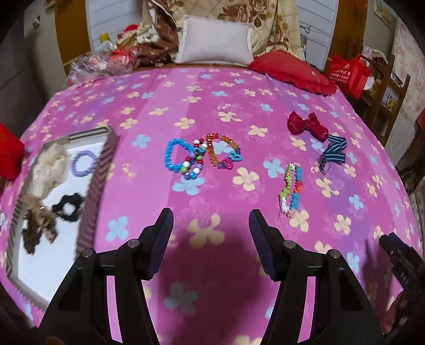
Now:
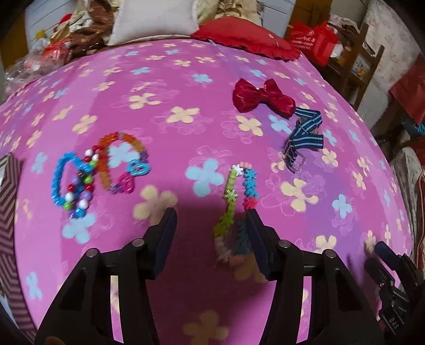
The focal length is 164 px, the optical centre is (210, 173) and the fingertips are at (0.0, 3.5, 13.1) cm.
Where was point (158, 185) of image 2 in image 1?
[247, 167]
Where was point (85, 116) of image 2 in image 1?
[184, 118]
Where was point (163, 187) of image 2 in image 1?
[250, 169]
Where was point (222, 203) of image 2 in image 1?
[284, 182]
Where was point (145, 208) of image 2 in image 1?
[240, 179]
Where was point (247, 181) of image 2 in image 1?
[297, 173]
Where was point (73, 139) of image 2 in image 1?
[177, 131]
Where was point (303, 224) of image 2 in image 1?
[328, 204]
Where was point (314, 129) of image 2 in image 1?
[340, 150]
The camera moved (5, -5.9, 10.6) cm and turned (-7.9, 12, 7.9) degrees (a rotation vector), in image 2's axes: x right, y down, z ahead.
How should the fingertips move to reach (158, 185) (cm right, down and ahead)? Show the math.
In image 1: (247, 167)
Lens distortion: small
With the camera's turn undone = (247, 167) rotated by (7.9, -12, -7.9) degrees = (210, 142)
Parallax in x = 210 − 158 = 52 px
Pixels from centre = 210 − 210 = 0 px
Depth = (focal length × move right − pixels from centre × move ahead) ÷ parallax = (164 × 5 − 0 × 10.6) ÷ 52 = (820 − 0) ÷ 52 = 820 ÷ 52 = 15.8 cm
Right of the camera ≈ -5.2 cm
Down from the camera ≈ 1.1 cm
From the fingertips = (right, down, depth) − fingertips = (-5.2, 1.1, 15.8) − (0.0, 3.5, 13.1) = (-5.2, -2.4, 2.7) cm
Between the fingers? no
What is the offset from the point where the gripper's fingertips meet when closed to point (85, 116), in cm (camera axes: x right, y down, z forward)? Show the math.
In image 1: (184, 118)
Lens distortion: too large to triangulate
Depth ≈ 18.3 cm
Right of the camera ≈ -18.6 cm
Down from the camera ≈ -8.6 cm
From the fingertips = (right, down, depth) − fingertips = (-18.6, -8.6, 18.3) − (0.0, 3.5, 13.1) = (-18.6, -12.1, 5.2) cm
Between the fingers? no
